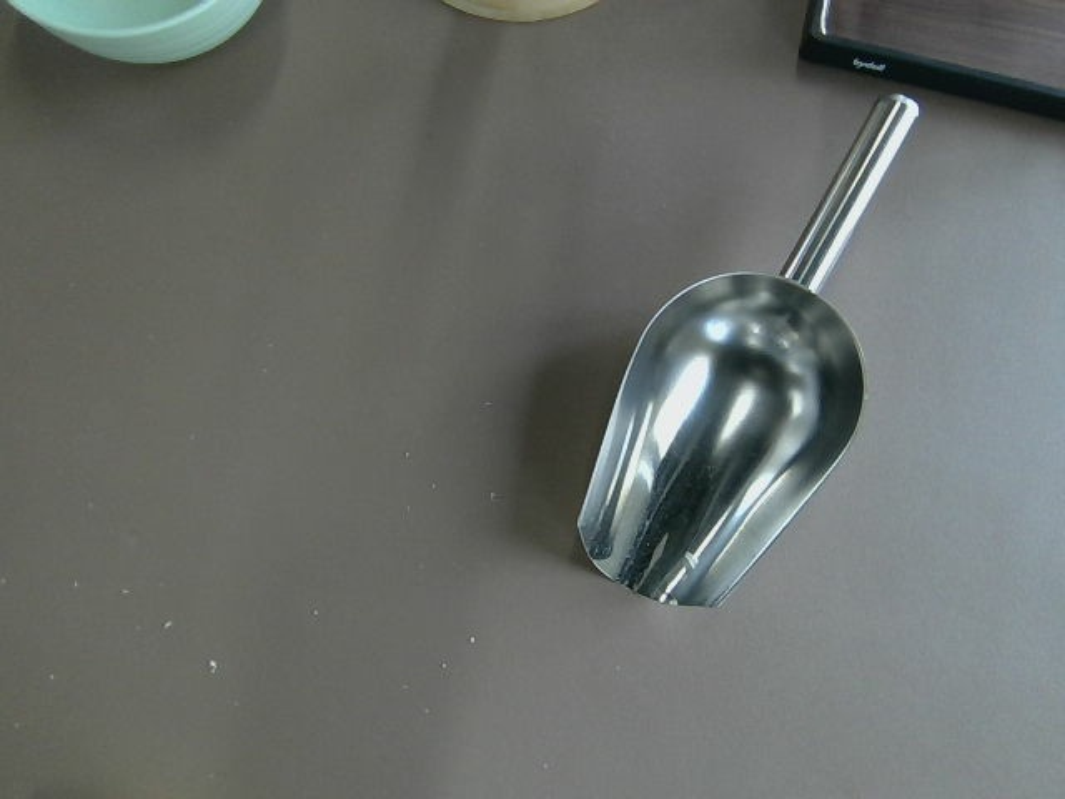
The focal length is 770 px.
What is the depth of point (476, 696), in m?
0.334
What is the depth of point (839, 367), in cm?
31.9
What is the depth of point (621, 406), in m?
0.325
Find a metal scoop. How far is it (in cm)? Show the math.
Pixel: (738, 408)
Endpoints: (672, 300), (862, 385)
Span in pixels = sqrt((862 - 672)**2 + (385 - 300)**2) = 208 px
Physical span ~ 8.5 cm
Distance from the camera = focal length * physical span / span in pixels = 770 * 8.5 / 208 = 31.5 cm
